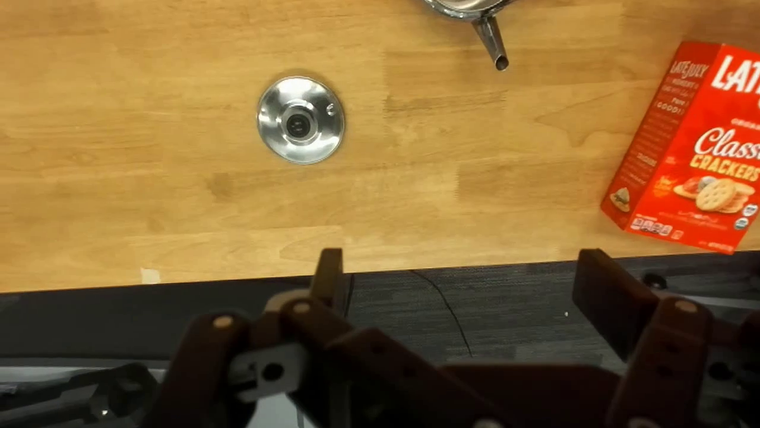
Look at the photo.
Operator: Estimate the silver lid @ (299, 119)'s real width, not how big it looks in the image. Reply in plain English.
Robot: About 9.3 centimeters.
